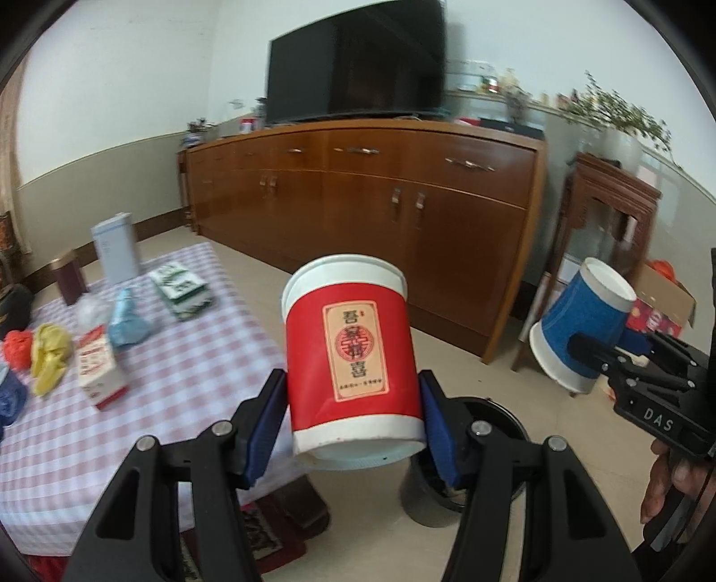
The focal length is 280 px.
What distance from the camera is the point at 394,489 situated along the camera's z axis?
1.745 feet

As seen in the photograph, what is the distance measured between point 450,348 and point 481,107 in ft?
3.39

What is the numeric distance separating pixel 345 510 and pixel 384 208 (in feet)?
3.02

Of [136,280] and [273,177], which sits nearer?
[136,280]

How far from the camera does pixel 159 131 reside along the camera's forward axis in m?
1.67

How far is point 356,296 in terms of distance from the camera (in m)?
0.11

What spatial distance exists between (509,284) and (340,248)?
678 millimetres

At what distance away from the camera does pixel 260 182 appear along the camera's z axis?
1.27m

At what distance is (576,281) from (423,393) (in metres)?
0.14

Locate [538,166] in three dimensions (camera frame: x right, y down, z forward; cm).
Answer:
(51.4, -38.1, 54.7)

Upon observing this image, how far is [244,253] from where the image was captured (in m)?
1.65

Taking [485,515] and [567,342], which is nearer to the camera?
[485,515]

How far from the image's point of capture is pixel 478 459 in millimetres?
64

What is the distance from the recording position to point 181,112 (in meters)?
1.75

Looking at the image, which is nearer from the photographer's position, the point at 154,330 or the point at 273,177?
the point at 154,330

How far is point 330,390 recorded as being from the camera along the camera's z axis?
0.299ft

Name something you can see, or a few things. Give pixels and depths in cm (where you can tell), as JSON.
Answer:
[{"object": "white tin", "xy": [116, 250]}, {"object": "dark red canister", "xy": [68, 276]}, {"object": "red cup", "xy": [353, 372], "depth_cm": 9.4}, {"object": "pale blue wrapper", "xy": [127, 321], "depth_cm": 25.1}, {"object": "yellow cloth", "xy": [47, 353]}, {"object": "green-and-white box", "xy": [181, 288], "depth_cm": 30.8}]

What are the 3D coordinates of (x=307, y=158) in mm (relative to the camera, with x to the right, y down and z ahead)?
(-180, -621, 1025)
